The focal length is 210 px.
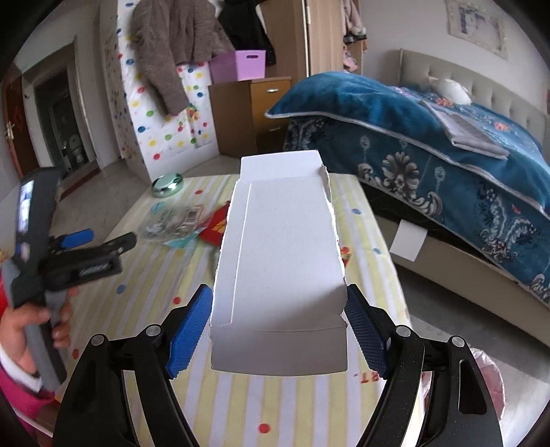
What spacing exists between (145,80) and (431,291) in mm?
1823

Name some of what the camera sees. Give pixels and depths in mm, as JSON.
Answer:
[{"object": "striped cloth", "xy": [144, 275], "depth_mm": 230}, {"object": "bed", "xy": [447, 145], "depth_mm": 277}, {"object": "white box", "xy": [281, 254], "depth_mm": 122}]

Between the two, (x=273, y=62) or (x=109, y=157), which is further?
(x=109, y=157)

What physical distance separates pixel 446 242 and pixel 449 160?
232mm

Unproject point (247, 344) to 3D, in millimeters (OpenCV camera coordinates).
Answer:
(-15, 55, 95)

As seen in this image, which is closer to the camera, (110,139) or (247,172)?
(247,172)

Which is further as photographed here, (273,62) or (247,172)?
(273,62)

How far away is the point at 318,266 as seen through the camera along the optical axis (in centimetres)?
11.5

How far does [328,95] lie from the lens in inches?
14.59

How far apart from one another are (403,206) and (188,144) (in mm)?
1430

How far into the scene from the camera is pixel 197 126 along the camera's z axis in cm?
133.7

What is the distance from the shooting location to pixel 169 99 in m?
0.94

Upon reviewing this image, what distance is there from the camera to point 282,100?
17.25 inches

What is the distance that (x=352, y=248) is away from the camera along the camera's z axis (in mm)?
251

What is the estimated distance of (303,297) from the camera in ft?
0.35

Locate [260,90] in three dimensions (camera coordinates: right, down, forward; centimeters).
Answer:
(-10.6, -89.2, 110.5)

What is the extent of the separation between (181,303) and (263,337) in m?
0.14

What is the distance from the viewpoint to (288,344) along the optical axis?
0.306 ft
